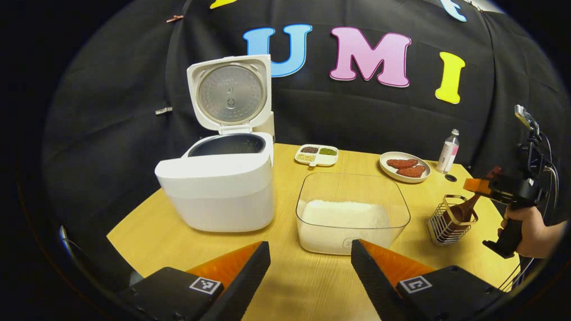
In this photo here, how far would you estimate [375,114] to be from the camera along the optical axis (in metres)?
0.672

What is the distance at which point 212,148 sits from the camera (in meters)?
0.484

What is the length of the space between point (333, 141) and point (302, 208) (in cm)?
50.3

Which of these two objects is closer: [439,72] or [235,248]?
[235,248]

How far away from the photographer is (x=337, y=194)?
409mm

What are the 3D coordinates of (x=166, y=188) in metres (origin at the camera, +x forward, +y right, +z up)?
(0.271, -0.217, -0.055)

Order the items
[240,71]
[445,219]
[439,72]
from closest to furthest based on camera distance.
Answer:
[445,219], [240,71], [439,72]

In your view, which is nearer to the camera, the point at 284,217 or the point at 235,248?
the point at 235,248

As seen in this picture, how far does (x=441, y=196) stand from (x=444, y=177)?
0.513 ft

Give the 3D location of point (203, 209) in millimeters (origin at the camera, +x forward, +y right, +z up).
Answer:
(296, -153, -100)

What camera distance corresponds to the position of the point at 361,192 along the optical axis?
39.0 centimetres

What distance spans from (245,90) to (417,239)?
61.2 cm

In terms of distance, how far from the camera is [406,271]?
0.235ft

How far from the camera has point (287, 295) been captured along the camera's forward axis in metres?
0.224

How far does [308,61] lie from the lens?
65.6 cm

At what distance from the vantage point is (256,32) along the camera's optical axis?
629mm

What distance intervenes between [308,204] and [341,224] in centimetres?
10.0

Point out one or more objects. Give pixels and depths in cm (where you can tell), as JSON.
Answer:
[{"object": "wire chopstick holder", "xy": [449, 223]}, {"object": "spoon", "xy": [466, 206]}, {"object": "white rice cooker", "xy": [218, 190], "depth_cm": 27.0}]
